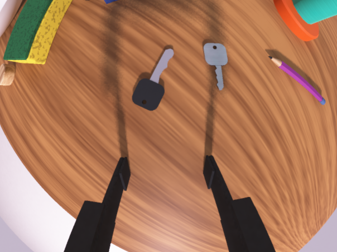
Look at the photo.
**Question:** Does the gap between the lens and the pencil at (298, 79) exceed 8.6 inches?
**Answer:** No

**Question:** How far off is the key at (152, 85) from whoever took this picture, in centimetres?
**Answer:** About 11.8 centimetres

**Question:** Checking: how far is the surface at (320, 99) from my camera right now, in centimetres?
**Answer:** About 11.8 centimetres

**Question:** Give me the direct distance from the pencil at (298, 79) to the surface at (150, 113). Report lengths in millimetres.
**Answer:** About 179 millimetres

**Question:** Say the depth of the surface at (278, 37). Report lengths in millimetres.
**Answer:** About 113 millimetres

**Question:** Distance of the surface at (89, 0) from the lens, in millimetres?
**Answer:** About 101 millimetres

